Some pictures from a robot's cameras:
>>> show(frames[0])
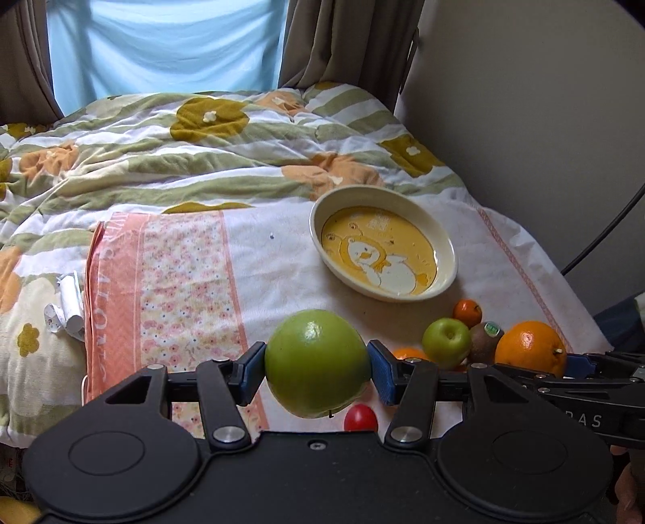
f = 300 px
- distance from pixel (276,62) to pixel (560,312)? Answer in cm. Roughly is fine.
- 150 centimeters
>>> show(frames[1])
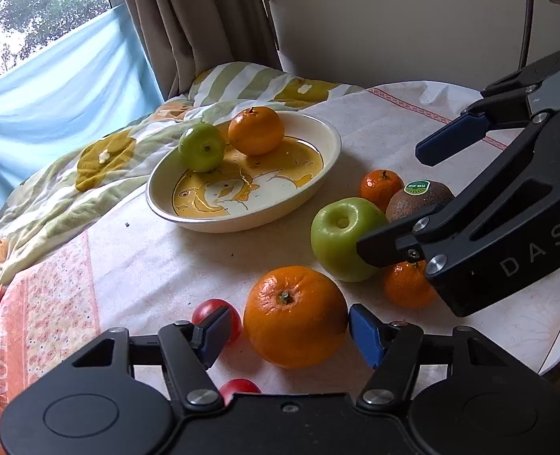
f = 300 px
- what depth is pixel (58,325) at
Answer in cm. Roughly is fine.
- 22 centimeters
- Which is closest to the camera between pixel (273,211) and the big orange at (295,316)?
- The big orange at (295,316)
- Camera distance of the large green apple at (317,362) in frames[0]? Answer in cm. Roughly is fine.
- 12 centimeters
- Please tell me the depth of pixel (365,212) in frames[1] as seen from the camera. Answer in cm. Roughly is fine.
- 18 centimeters
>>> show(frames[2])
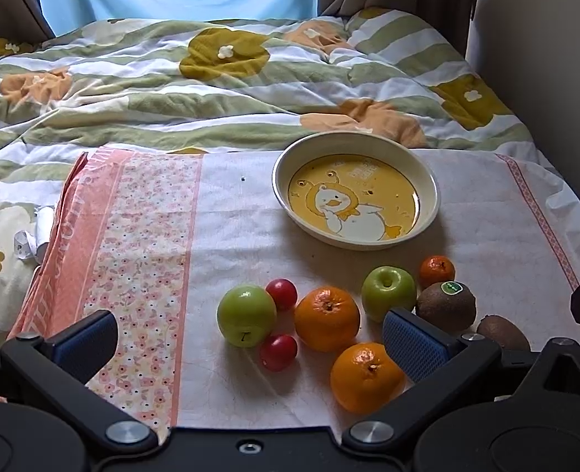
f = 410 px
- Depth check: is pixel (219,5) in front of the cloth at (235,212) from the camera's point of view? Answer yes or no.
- No
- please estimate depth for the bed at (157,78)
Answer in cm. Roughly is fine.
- 102 centimeters
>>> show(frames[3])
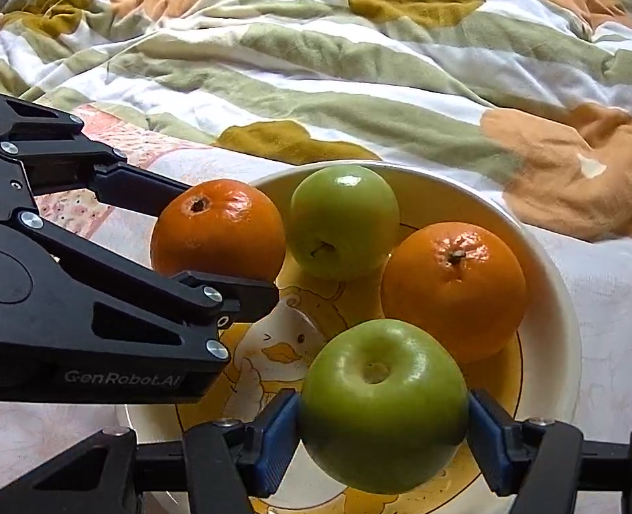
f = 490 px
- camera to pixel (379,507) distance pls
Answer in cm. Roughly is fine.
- 18 centimeters
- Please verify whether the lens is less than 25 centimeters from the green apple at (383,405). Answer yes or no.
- Yes
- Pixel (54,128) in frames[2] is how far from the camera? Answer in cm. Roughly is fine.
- 90 centimeters
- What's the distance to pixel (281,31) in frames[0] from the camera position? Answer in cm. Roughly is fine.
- 103 centimeters
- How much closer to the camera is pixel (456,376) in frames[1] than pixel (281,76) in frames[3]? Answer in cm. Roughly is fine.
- 67 centimeters
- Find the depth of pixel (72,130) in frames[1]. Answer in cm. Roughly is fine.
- 115 centimeters
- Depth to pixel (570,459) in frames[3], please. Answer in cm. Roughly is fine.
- 7 centimeters
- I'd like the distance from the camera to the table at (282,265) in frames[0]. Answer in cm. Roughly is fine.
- 35 centimeters
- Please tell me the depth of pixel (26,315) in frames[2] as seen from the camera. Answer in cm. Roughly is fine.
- 32 centimeters
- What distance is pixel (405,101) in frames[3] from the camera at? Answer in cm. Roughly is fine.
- 61 centimeters
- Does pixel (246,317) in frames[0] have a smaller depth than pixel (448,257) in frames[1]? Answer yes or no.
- No
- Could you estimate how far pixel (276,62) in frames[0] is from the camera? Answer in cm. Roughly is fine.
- 117 centimeters
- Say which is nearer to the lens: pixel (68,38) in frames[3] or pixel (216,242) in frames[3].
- Pixel (216,242) in frames[3]
